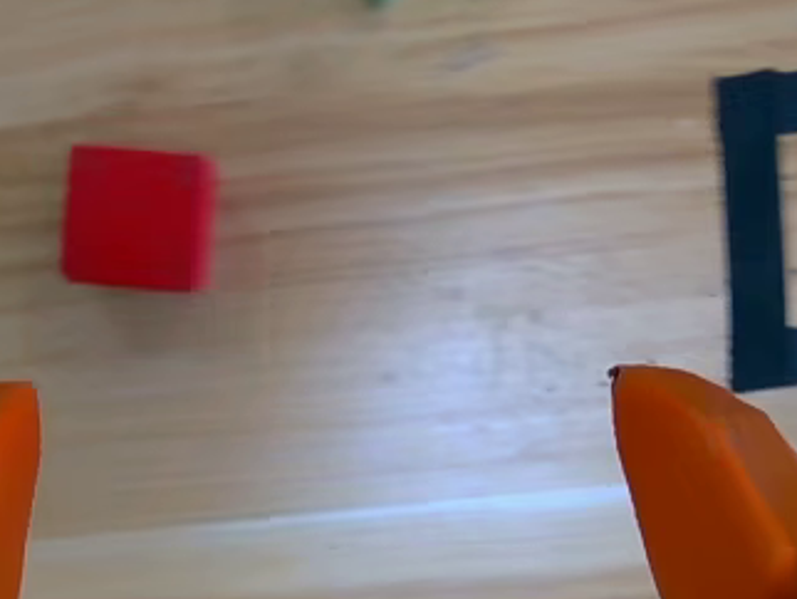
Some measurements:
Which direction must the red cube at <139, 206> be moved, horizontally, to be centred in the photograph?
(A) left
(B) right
B
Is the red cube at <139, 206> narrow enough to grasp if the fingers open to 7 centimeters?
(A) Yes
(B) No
A
